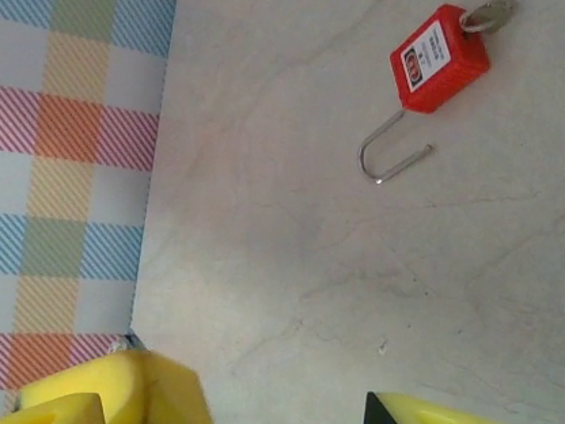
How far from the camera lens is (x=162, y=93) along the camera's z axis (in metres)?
0.75

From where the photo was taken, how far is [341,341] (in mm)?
365

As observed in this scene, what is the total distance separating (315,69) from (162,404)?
1.143 feet

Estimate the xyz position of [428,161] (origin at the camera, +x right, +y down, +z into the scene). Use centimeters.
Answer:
(8.3, -2.9, 31.7)

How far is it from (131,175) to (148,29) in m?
0.22

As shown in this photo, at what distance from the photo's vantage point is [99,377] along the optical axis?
0.12m

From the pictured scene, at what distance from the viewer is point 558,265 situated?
24.6cm

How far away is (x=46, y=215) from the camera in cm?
73.8

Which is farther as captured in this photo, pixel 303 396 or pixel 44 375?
pixel 44 375

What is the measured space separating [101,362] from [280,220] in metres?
0.33

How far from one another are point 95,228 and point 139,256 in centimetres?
8.2

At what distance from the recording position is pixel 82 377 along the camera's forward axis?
0.13 metres

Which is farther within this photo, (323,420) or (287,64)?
(287,64)

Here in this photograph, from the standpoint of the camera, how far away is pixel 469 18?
0.28 metres

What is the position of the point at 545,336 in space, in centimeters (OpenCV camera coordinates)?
(11.6, 5.5, 24.8)

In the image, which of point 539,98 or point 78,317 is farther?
point 78,317

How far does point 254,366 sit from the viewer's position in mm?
457
